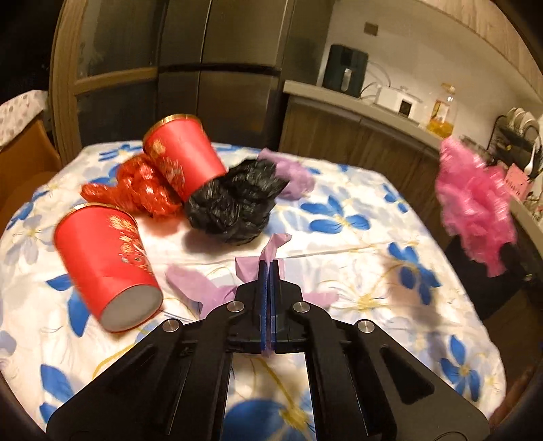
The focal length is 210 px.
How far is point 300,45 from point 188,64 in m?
0.524

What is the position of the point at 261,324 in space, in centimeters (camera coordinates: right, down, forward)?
(-0.3, 4.2, 7.2)

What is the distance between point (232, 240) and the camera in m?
0.175

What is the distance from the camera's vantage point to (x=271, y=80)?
64.3 cm

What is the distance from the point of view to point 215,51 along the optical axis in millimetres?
639

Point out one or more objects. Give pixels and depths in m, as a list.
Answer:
- flowered tablecloth (356, 217): 0.273 m
- purple plastic bag (203, 288): 0.143 m
- crumpled black bag (234, 203): 0.171 m
- red wrapper (139, 189): 0.172 m

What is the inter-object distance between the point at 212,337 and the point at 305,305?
0.129ft

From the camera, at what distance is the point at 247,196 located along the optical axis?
0.173 metres

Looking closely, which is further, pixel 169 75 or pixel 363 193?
pixel 169 75

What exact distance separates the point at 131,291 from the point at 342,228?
225 millimetres

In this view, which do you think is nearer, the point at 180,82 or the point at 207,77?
the point at 207,77

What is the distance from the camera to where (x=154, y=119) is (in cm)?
98.9

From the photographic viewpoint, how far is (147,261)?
12.0 cm

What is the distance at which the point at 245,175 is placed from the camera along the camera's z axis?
0.576 feet

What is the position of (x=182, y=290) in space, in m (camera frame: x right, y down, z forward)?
(-0.066, 0.057, 0.141)

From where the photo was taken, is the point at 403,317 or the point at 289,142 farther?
the point at 289,142

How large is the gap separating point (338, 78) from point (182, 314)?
1.130 m

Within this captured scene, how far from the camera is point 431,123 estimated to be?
31.05 inches
